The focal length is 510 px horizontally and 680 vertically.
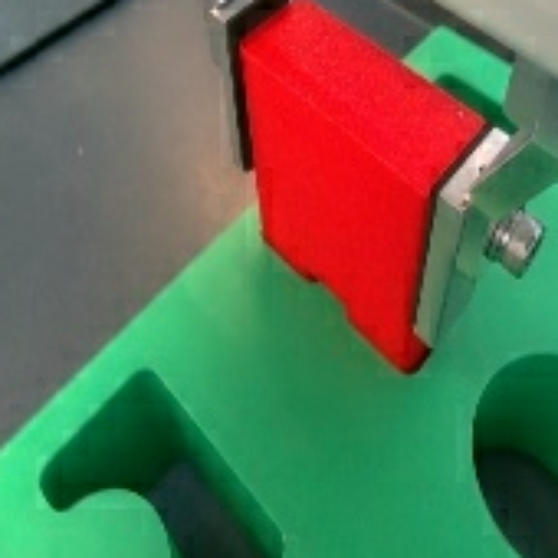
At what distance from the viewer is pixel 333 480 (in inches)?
5.40

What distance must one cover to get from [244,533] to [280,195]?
0.089m

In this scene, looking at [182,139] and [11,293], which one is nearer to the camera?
[11,293]

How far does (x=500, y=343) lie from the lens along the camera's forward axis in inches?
6.06

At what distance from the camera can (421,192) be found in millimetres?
113

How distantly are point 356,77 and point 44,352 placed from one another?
168 mm

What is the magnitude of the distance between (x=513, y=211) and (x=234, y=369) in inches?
3.44

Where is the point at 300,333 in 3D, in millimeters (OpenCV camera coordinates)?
(7, 13, 161)

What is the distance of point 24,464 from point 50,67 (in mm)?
242

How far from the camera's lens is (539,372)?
15.6 centimetres

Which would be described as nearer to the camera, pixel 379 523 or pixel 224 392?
pixel 379 523

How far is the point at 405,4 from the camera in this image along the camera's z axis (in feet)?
1.133

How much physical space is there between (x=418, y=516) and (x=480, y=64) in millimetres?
158

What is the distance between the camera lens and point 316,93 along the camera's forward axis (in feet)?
0.424

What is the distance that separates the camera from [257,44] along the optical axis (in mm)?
140

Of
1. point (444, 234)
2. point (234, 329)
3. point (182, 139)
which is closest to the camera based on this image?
point (444, 234)

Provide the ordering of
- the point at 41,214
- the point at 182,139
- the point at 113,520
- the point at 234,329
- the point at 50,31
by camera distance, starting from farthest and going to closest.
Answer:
the point at 50,31
the point at 182,139
the point at 41,214
the point at 234,329
the point at 113,520

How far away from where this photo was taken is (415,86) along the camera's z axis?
0.419 feet

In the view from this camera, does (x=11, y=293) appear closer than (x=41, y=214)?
Yes

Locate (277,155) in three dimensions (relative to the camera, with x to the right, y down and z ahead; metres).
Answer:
(0.000, -0.026, 0.150)

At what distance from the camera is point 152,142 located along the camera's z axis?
0.293m

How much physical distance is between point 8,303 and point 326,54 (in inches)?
7.17

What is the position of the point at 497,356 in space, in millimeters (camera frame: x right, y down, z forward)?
(67, 18, 152)
